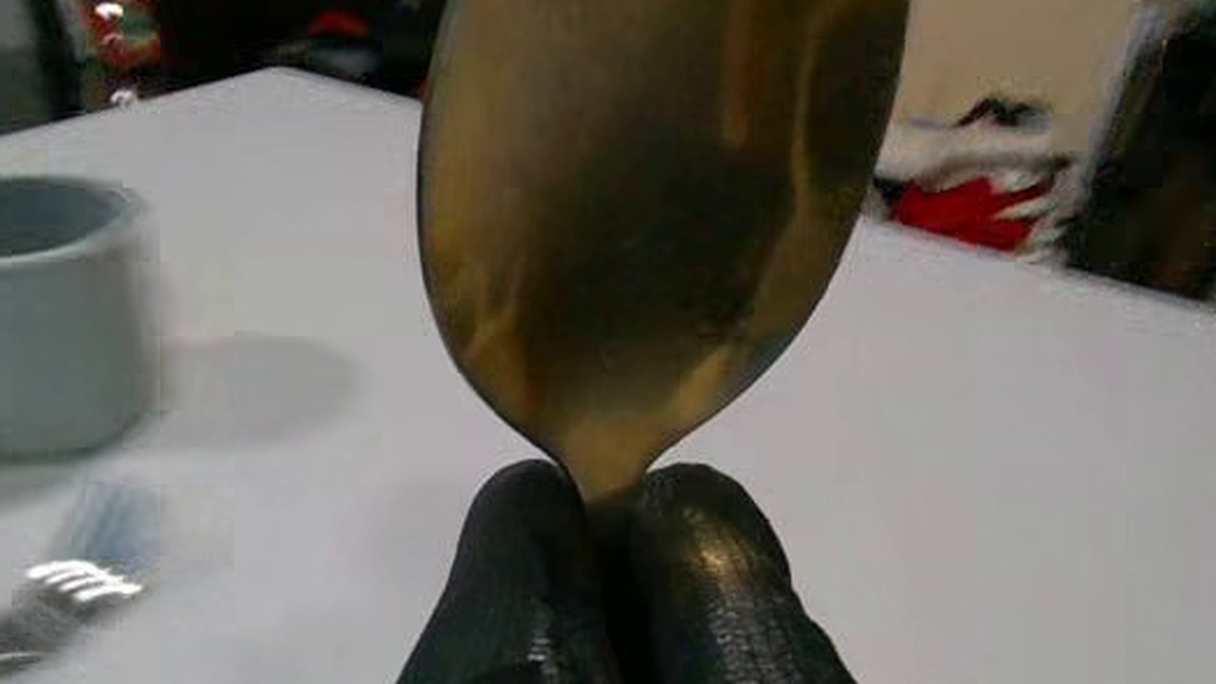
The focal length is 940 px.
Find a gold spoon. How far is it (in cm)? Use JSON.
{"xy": [662, 82], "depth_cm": 8.5}
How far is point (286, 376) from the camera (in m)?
0.404
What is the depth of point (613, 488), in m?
0.098
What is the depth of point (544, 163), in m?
0.085
